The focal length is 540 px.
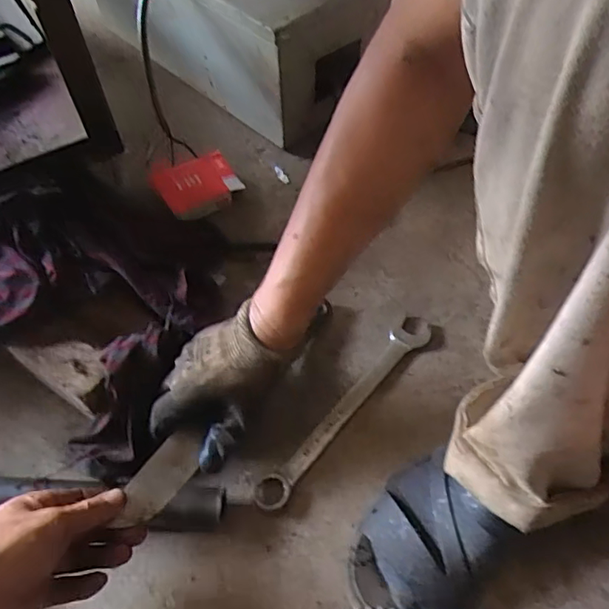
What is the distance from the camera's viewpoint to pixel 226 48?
73.1 centimetres

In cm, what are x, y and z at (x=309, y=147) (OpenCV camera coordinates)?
(0.7, -24.2, 82.9)

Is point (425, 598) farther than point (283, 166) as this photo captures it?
No

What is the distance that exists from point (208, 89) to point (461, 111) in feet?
1.771

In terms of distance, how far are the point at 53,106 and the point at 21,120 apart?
3.7 cm

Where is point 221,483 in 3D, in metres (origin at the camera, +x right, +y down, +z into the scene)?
(-0.075, 0.163, 0.488)

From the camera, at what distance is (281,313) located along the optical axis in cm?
42.0

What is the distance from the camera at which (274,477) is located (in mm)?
482

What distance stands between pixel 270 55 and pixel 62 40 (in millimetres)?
256

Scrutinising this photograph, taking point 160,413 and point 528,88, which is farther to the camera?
point 160,413

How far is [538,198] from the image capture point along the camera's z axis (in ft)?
0.587

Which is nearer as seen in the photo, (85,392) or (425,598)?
(425,598)

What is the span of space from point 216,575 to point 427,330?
1.022ft

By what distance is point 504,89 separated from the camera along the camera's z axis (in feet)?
0.589

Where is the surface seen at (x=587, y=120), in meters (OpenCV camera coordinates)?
(0.080, -0.052, 0.153)

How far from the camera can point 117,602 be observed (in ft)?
1.429

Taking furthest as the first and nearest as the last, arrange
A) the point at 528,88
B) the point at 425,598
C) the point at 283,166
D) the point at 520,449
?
the point at 283,166 > the point at 425,598 > the point at 520,449 > the point at 528,88

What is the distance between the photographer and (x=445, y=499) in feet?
1.408

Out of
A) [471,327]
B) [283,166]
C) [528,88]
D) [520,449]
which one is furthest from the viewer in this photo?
[283,166]

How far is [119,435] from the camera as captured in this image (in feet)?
1.573

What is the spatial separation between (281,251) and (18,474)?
323 millimetres

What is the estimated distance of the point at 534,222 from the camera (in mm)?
190

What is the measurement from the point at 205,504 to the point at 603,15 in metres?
0.436
